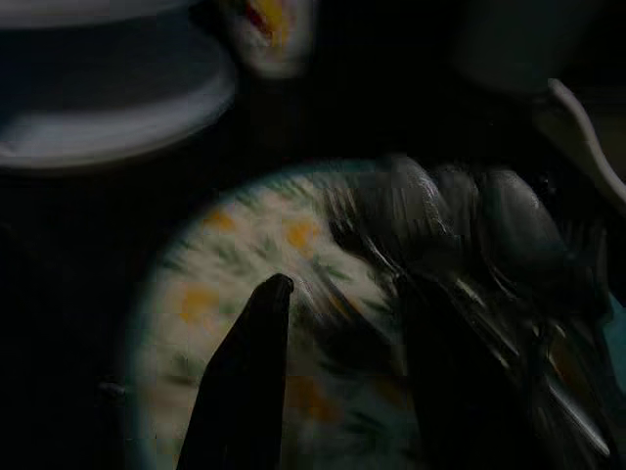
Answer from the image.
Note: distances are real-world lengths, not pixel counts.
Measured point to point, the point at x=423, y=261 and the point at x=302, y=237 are 6.2 cm apart.
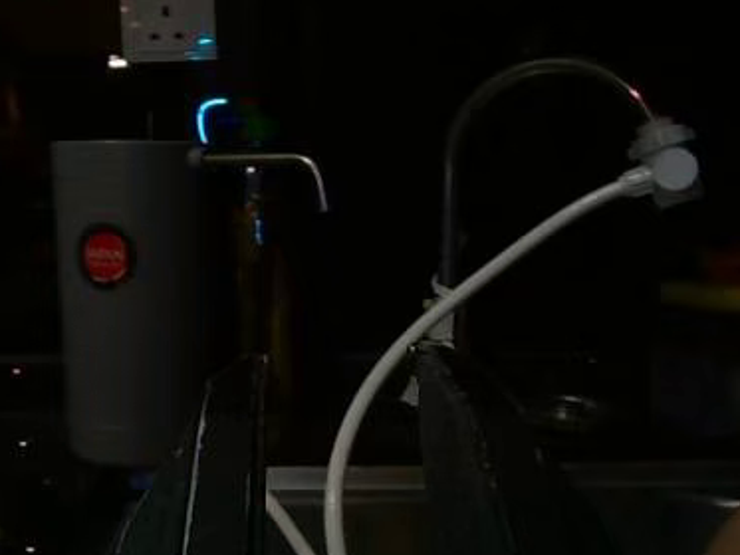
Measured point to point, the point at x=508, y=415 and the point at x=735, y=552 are 33.8 cm apart.
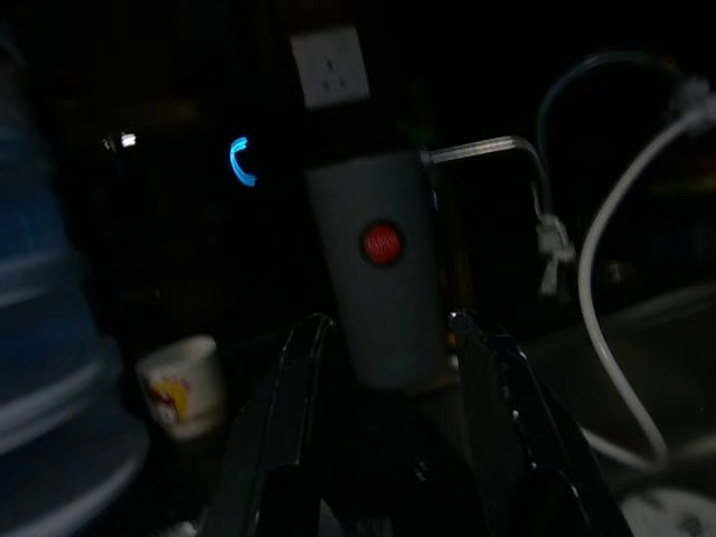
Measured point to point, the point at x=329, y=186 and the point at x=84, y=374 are 26.9 cm apart.
